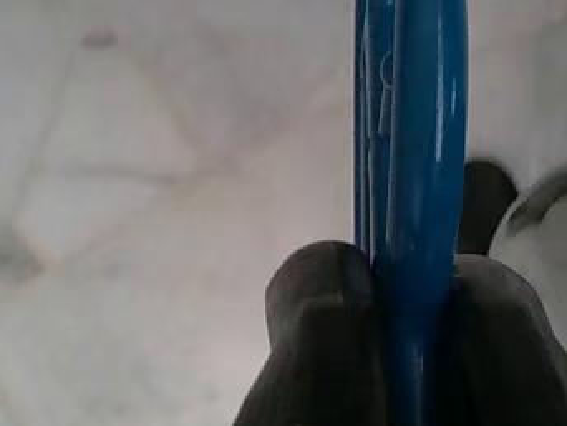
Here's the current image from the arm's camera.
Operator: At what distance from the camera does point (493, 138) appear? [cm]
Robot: 61.3 centimetres
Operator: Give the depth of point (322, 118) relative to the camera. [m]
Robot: 0.644 metres
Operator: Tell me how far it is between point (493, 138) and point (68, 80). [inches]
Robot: 16.4 inches
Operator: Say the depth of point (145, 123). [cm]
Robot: 67.6 centimetres
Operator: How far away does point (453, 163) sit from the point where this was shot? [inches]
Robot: 2.8 inches
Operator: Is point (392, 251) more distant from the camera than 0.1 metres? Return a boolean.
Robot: false
